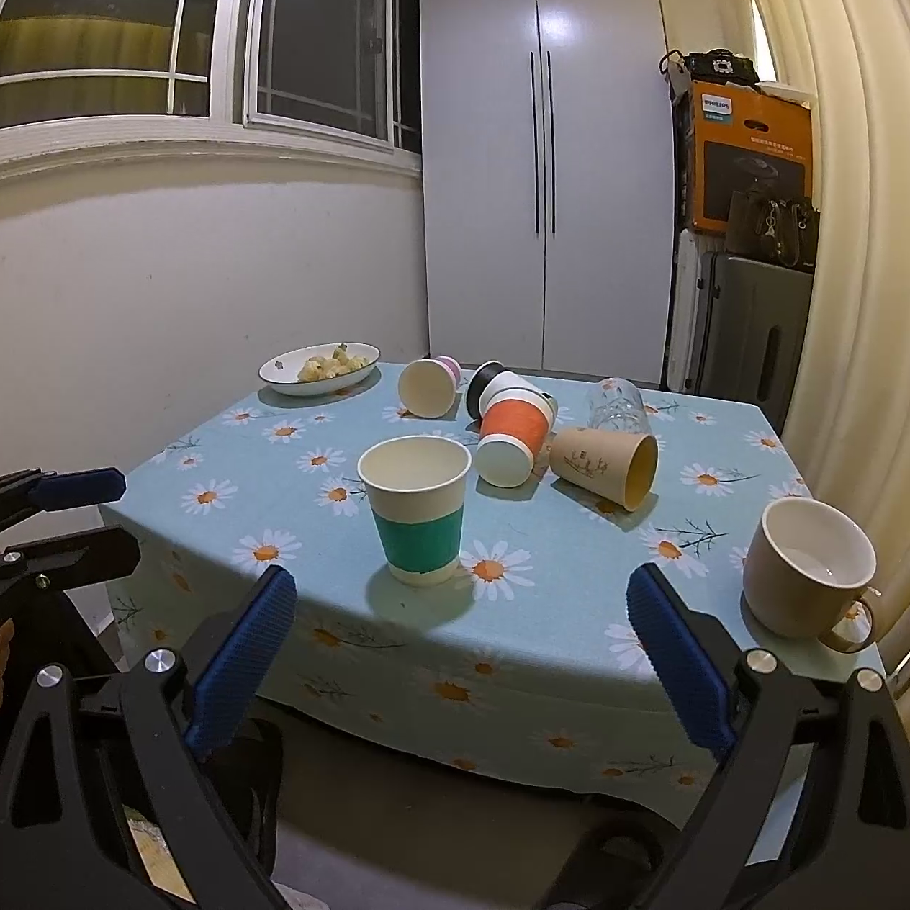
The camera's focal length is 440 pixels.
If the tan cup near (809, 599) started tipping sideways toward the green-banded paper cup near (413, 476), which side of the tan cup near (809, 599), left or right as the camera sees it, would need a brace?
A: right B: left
B

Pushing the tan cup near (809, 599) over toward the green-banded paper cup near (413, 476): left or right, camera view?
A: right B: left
B

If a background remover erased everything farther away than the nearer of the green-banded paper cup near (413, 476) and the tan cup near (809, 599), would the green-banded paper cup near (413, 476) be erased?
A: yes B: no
A

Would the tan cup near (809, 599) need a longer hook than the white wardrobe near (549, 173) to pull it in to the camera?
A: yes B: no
B

